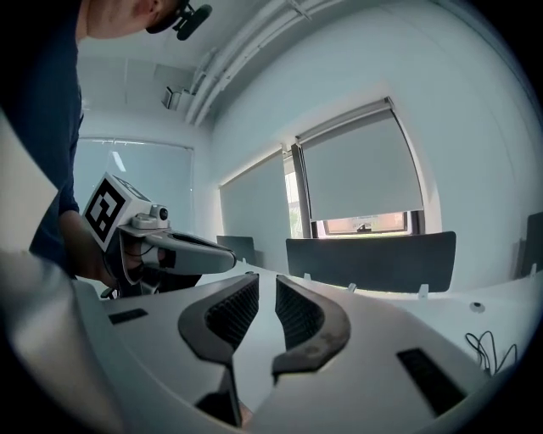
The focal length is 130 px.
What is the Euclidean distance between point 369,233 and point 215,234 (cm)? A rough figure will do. 185 centimeters
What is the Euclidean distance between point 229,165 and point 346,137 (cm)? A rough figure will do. 116 centimeters
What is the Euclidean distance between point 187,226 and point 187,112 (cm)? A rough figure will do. 183 centimeters
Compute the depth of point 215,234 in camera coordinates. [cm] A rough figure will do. 177 centimeters
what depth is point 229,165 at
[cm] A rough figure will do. 135 centimeters
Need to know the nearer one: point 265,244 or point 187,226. point 265,244
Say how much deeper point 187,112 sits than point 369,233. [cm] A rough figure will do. 61 centimeters
